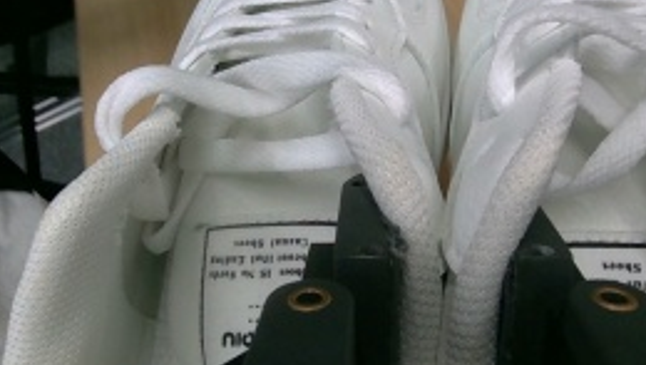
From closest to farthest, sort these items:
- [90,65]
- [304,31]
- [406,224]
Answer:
[406,224] → [304,31] → [90,65]

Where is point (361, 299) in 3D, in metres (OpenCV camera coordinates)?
(0.006, 0.018, 0.081)

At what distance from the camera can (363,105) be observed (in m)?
0.106

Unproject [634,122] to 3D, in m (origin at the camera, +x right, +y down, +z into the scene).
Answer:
(0.065, -0.013, 0.106)

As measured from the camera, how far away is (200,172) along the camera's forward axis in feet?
0.508

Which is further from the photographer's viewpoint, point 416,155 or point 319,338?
point 416,155

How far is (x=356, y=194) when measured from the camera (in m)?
0.103

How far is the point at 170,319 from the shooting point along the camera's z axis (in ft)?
0.497

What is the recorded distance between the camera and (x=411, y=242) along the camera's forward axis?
90 mm

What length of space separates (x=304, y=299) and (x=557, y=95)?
0.189 ft

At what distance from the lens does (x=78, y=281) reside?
0.313 feet

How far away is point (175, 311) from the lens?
15.1cm

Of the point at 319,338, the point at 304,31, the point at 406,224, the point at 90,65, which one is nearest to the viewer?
the point at 319,338

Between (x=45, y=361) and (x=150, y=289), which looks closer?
(x=45, y=361)

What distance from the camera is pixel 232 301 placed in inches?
5.59

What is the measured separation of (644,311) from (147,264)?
0.394ft

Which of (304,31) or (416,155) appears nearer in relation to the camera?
(416,155)

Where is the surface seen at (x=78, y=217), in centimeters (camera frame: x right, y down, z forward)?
(-3.9, 0.6, 9.3)

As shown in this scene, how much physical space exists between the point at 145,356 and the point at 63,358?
0.051 meters

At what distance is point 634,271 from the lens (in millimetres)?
119

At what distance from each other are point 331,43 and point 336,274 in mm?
97

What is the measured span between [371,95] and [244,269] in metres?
0.057

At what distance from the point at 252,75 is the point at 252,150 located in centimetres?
2.0
